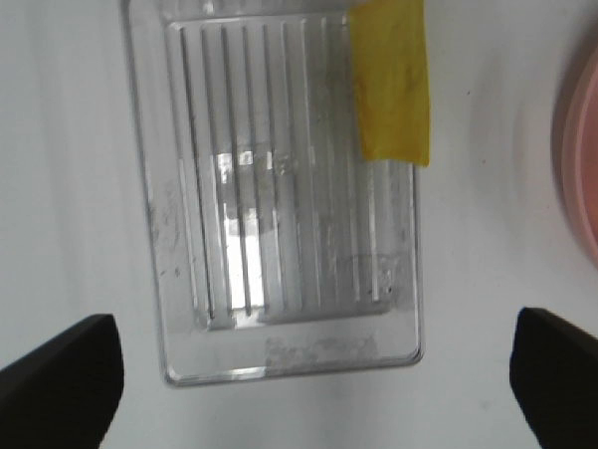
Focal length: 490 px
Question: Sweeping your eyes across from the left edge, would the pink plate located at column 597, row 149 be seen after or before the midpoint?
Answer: after

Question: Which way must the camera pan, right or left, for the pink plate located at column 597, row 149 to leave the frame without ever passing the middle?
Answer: left

